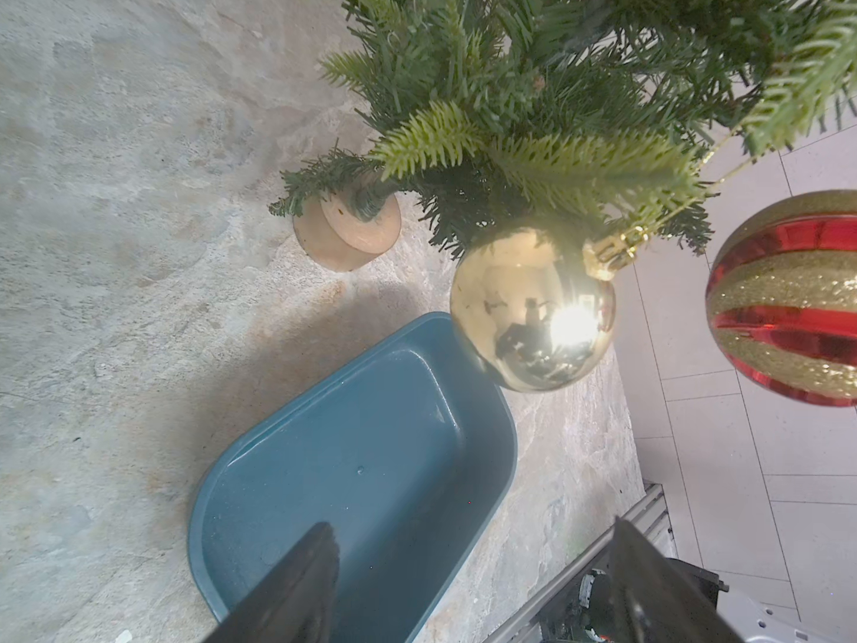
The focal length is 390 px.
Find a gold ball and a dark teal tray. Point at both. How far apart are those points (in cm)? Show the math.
Gold ball: pixel (529, 304), depth: about 12.0 cm
Dark teal tray: pixel (383, 457), depth: about 33.6 cm
Gap in the image plane: about 15.2 cm
Depth gap = 33.6 - 12.0 = 21.6 cm
Straight-line distance = sqrt(gap in the image plane^2 + depth gap^2) = sqrt(15.2^2 + 21.6^2) = 26.4 cm
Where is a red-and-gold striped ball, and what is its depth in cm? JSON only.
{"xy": [840, 297], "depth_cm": 14.3}
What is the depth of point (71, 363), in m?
0.214
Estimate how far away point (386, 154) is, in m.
0.124
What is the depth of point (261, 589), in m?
0.071
